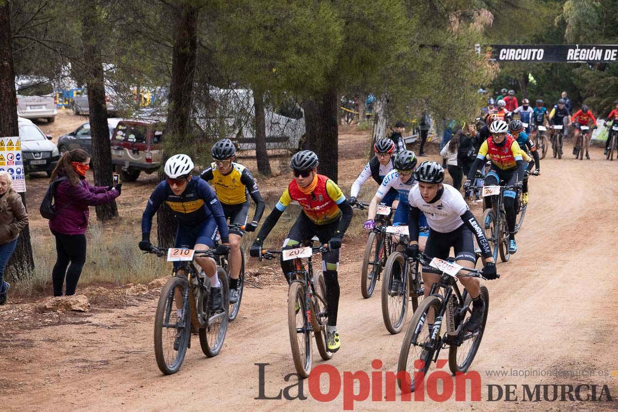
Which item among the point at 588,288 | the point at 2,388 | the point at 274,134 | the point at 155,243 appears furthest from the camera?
the point at 274,134

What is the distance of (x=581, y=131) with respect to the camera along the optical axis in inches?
1061

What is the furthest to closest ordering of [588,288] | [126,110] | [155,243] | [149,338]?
[155,243], [126,110], [588,288], [149,338]

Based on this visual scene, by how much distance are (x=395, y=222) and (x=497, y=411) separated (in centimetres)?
365

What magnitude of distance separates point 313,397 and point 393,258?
2567 mm

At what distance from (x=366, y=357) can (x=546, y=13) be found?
16.8 m

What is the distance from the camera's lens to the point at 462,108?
18594 millimetres

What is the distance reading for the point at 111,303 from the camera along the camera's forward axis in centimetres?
1005

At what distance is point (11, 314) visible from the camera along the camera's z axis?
909 centimetres

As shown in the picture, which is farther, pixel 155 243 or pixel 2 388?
pixel 155 243

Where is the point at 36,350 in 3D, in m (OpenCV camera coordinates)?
(-2.92, 1.55, 7.80)

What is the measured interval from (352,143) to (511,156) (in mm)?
23339

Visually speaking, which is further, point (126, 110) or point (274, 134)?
point (274, 134)

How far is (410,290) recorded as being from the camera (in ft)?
30.0

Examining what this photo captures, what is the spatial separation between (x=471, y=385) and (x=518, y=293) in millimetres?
4103

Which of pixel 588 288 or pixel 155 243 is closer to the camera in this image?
pixel 588 288

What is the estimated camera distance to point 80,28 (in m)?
14.3

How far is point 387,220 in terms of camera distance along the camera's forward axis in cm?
1047

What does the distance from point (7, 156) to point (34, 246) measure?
461 cm

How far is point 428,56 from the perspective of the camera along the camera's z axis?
16.5m

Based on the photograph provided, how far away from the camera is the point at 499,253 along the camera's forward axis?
12.9m

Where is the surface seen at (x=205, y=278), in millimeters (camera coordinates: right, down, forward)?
(-1092, 767, 7676)

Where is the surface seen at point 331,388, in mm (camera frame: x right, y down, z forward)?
(209, 1697, 6797)
